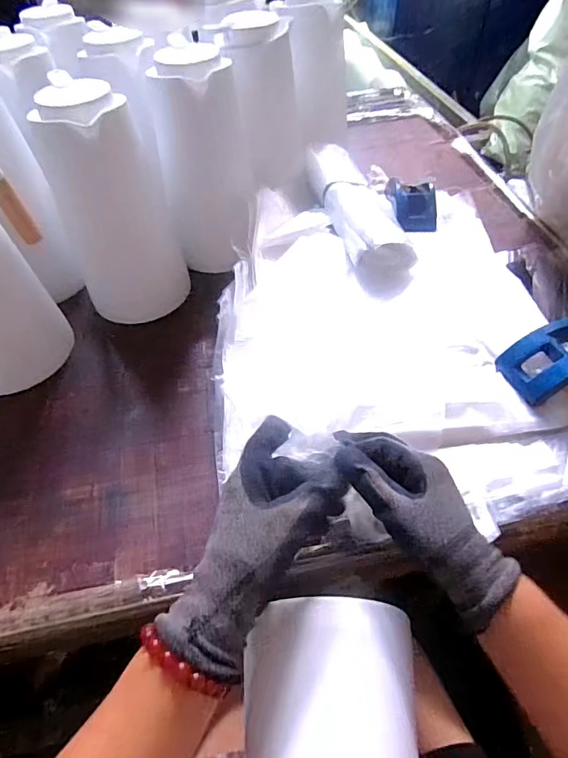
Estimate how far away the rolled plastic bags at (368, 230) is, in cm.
64.7
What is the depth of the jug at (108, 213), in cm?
53.6
